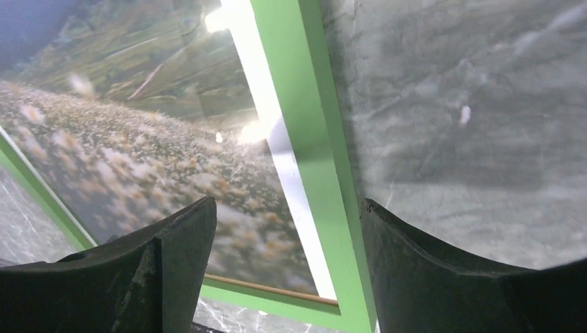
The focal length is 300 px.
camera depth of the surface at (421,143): 14 centimetres.
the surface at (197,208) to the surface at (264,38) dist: 8 centimetres.
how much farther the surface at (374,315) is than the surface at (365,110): 6 centimetres.
